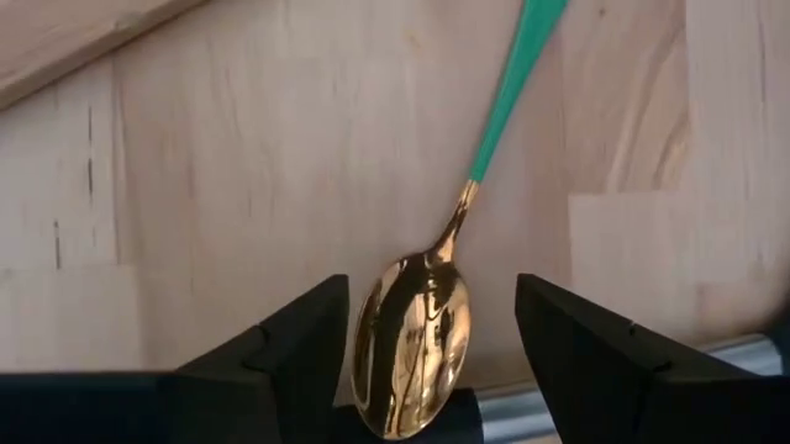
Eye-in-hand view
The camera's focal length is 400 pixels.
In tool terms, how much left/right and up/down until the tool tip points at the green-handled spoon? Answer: 0.2 inches to the left; 0.2 inches down
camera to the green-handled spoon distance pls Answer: 4.2 inches
